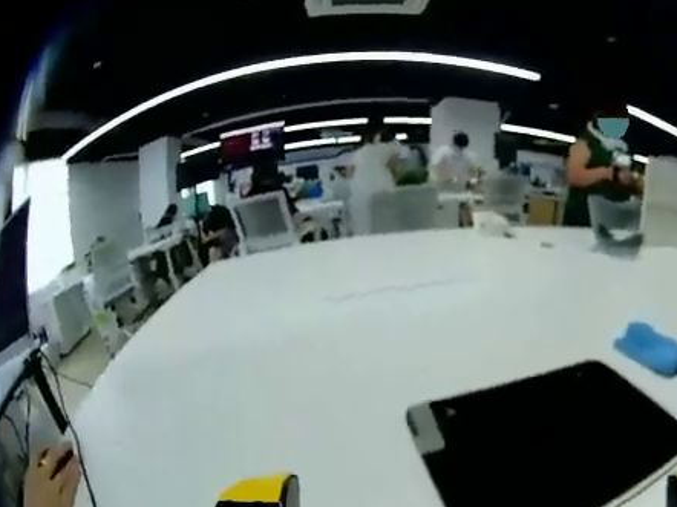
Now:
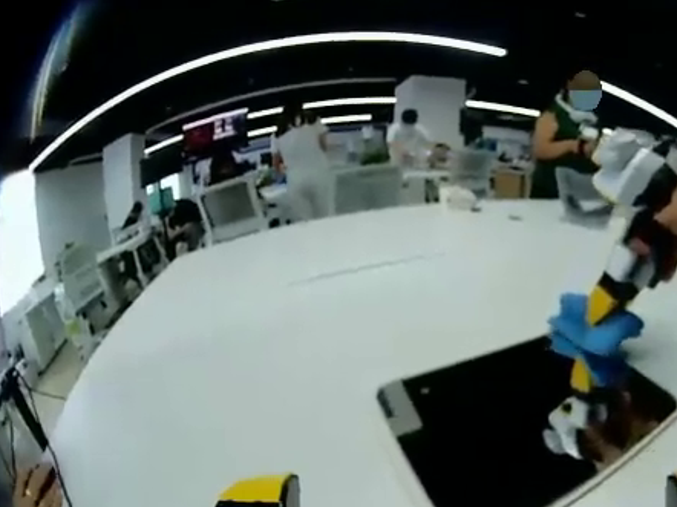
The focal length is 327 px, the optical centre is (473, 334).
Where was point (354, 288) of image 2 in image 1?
[387, 308]
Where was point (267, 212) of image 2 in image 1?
[300, 226]
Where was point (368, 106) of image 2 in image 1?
[403, 126]
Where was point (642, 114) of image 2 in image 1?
[672, 140]
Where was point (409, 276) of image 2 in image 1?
[442, 299]
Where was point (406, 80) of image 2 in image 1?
[441, 101]
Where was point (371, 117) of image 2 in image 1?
[406, 136]
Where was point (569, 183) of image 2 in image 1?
[600, 211]
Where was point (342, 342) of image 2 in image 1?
[373, 359]
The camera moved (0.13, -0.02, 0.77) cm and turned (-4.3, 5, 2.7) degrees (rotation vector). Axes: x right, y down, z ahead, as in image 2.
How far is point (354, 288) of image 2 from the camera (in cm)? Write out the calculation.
In image 1: (387, 308)
Lens distortion: too large to triangulate
Estimated depth ≈ 45.7 cm
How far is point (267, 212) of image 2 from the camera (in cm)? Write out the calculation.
In image 1: (300, 226)
Lens distortion: too large to triangulate
Estimated depth ≈ 184.9 cm
